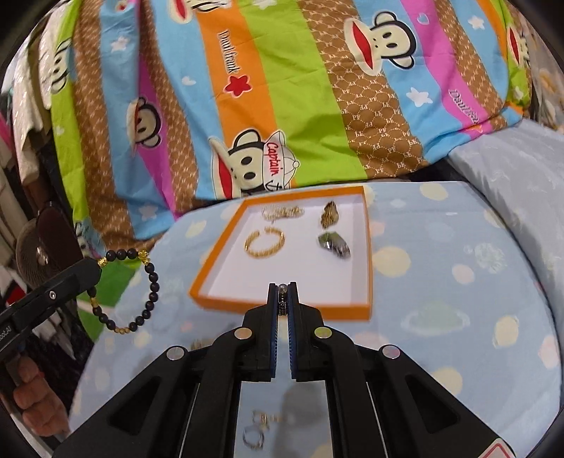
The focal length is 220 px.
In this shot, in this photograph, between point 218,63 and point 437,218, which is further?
point 218,63

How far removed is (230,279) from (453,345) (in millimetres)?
276

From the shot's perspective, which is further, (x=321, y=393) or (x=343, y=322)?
(x=343, y=322)

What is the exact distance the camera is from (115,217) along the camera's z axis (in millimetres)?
521

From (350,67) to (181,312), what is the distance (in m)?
0.598

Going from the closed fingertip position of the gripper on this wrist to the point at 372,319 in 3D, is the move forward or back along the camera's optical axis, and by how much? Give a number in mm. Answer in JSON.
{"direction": "forward", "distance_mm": 60}

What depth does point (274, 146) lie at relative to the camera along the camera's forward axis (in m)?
0.476

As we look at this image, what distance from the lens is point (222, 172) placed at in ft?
1.666

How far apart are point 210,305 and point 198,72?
0.558 metres

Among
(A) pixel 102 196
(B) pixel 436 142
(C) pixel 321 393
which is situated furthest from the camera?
(A) pixel 102 196

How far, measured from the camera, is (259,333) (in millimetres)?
78

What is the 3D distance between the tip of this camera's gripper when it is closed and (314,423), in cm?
12.1

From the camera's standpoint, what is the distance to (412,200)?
296mm

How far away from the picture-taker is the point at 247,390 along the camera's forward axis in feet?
0.555

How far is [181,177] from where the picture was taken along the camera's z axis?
1.858 feet

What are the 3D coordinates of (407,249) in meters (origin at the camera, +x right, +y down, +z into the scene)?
(0.151, 0.015, 0.235)

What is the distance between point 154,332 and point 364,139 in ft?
1.726

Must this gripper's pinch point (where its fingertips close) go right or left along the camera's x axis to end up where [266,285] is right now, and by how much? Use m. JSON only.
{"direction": "left", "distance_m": 0.022}

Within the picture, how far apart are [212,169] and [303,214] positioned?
0.302 metres

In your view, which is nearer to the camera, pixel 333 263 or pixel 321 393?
pixel 321 393

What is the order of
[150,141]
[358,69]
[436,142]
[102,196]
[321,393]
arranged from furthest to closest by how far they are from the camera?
[150,141] > [102,196] > [358,69] > [436,142] > [321,393]

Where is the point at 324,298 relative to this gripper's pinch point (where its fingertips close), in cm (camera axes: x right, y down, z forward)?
(4.3, 3.0, 9.8)

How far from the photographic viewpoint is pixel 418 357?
14.3cm

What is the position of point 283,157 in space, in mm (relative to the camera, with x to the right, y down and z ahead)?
(1, -186, 484)

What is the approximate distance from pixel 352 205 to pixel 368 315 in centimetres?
19.6

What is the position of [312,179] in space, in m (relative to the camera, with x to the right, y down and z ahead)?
(0.063, -0.124, 0.456)

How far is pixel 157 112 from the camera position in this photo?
1.756ft
